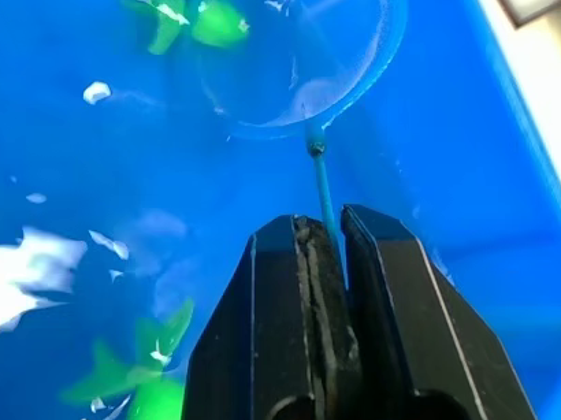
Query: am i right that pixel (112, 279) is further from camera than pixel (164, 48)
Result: no
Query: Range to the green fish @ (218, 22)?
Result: roughly 178 millimetres
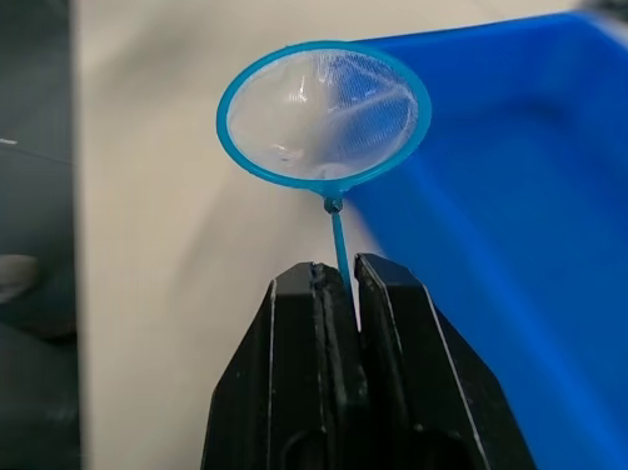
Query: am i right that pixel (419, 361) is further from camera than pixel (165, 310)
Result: no
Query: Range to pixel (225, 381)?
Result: roughly 65 millimetres
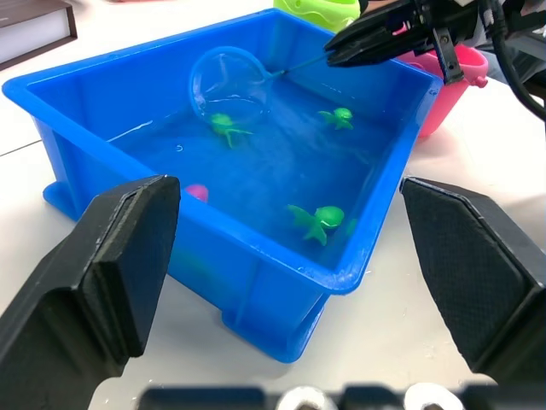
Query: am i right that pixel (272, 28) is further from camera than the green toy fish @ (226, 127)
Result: yes
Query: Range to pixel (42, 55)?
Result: roughly 364 millimetres
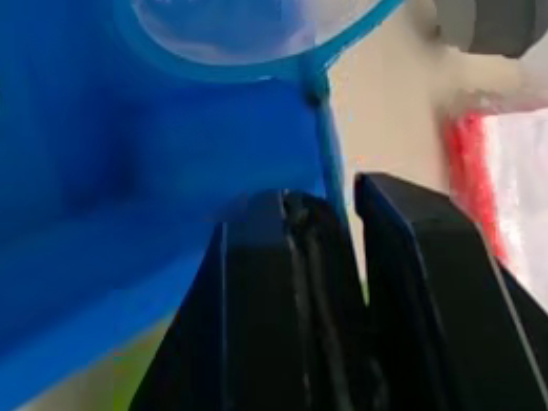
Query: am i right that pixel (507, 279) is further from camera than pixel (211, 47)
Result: no
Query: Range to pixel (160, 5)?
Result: roughly 177 millimetres
